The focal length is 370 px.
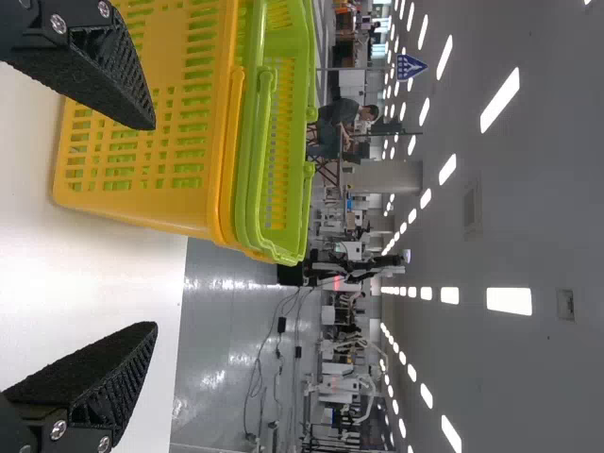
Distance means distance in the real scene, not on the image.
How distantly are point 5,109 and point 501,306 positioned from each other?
489.0 cm

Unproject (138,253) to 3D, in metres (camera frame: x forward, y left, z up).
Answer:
(0.503, 0.228, -0.040)

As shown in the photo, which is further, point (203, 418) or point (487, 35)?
point (487, 35)

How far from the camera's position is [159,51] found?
0.339 m

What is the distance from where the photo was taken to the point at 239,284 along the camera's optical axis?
317.4 cm

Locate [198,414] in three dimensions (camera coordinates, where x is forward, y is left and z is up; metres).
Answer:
(2.384, 0.694, -1.233)

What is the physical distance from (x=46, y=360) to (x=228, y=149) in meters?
0.282

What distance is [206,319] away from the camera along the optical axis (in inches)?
98.36

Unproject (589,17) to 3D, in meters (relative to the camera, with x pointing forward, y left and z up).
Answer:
(2.860, -2.188, 1.605)

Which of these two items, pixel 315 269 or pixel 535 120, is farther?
pixel 315 269

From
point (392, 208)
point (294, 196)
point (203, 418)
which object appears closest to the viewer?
point (294, 196)

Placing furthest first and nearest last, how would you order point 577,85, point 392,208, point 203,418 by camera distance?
point 392,208, point 577,85, point 203,418

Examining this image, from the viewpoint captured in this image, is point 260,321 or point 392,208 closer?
point 260,321

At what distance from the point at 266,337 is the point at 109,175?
403.8cm

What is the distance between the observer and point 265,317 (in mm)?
4086

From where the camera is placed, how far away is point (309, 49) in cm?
56.0

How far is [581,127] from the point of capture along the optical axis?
2.919m

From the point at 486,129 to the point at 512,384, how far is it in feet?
10.343

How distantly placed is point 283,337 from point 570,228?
3537 mm

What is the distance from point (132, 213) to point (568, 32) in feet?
13.210

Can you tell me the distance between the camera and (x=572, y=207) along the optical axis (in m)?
3.029

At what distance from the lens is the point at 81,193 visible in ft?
1.122

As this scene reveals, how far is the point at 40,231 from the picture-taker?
0.348m
